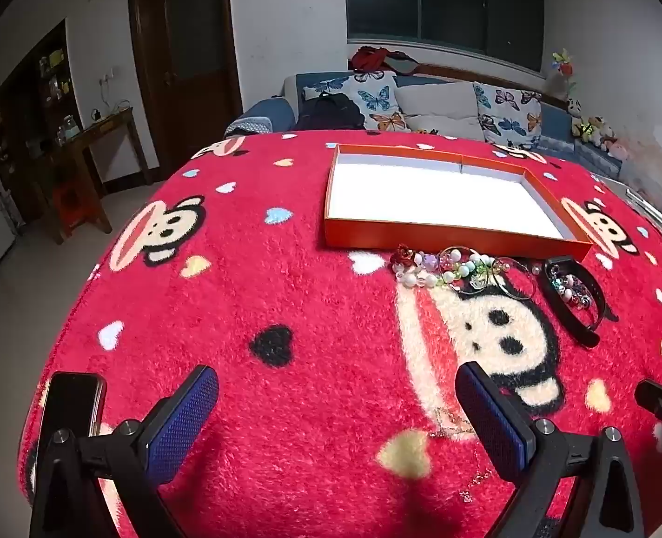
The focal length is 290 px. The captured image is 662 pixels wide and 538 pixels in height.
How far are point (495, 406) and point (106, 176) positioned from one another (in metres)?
3.200

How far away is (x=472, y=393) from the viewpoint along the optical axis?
90 millimetres

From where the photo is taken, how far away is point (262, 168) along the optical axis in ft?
1.346

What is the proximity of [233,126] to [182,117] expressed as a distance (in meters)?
1.207

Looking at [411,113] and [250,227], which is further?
[411,113]

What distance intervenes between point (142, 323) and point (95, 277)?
0.127 m

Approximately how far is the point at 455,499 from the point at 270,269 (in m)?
0.219

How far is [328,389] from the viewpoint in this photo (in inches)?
6.38

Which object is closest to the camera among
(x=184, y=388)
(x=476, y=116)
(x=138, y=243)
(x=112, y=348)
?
(x=184, y=388)

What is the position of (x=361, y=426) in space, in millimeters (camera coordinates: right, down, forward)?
(17, 89, 143)

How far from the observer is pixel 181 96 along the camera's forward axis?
1.795 m

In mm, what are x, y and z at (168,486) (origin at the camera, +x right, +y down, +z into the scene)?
(-97, 126, 111)

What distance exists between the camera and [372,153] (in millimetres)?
375

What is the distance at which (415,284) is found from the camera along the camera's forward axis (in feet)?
0.725

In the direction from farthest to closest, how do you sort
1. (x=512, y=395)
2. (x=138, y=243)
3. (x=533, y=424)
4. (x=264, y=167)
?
(x=264, y=167) → (x=138, y=243) → (x=512, y=395) → (x=533, y=424)

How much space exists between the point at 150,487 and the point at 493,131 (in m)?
2.120

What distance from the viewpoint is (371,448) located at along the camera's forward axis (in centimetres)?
13.4

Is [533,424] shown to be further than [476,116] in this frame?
No

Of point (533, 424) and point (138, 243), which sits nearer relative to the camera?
point (533, 424)

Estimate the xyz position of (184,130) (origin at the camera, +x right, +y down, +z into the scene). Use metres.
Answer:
(-1.233, -1.179, 1.984)

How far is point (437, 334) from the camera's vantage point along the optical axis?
0.613ft

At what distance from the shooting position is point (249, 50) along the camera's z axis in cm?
153.1

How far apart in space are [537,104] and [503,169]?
6.448 feet
